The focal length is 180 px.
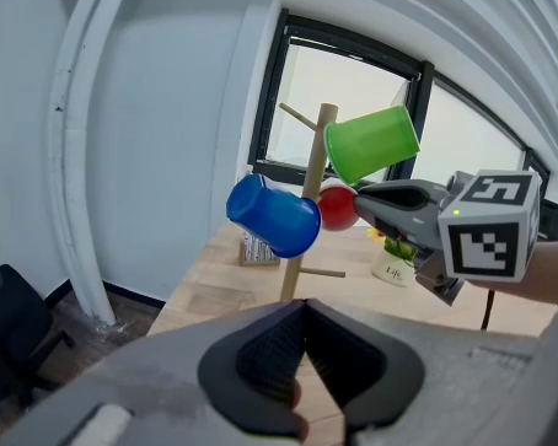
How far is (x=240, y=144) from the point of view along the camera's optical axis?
679mm

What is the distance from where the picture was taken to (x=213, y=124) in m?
0.652

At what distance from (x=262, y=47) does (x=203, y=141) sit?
467 millimetres

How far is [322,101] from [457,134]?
3.450ft

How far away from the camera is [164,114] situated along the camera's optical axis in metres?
0.640

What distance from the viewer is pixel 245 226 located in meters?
0.161

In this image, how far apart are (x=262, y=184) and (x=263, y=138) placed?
2.912 ft

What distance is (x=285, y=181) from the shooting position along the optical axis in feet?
3.377

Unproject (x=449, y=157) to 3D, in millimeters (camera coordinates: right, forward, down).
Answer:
(1218, 962, -452)

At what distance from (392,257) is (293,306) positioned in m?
0.447

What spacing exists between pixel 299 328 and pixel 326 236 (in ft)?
1.961

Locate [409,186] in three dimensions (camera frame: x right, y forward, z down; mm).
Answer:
(163, 196, -44)

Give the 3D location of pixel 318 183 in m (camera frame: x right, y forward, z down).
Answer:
(0.047, 0.213, -0.047)

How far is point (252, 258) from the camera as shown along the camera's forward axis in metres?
0.455

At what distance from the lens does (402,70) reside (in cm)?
72.9

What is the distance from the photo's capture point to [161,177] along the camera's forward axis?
740mm

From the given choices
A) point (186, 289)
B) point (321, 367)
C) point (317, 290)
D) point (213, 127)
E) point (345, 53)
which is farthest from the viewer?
point (345, 53)

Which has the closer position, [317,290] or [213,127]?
[317,290]

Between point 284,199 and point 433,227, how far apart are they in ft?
0.469

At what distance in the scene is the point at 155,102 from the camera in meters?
0.619

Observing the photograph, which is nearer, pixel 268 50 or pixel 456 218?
pixel 456 218

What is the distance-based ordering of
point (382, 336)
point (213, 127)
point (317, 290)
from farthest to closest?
point (213, 127), point (317, 290), point (382, 336)
